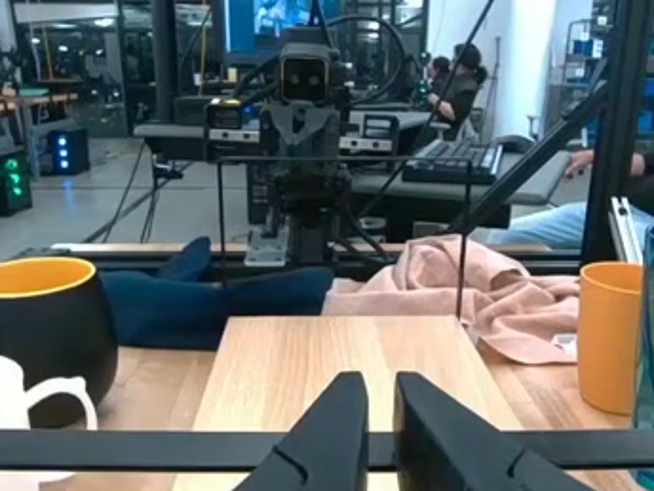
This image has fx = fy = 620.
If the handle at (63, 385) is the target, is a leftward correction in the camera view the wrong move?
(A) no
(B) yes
(A) no
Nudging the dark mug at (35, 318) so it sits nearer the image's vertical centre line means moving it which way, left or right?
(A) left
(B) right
(B) right
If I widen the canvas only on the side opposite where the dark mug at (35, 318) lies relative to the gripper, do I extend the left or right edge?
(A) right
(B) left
(A) right
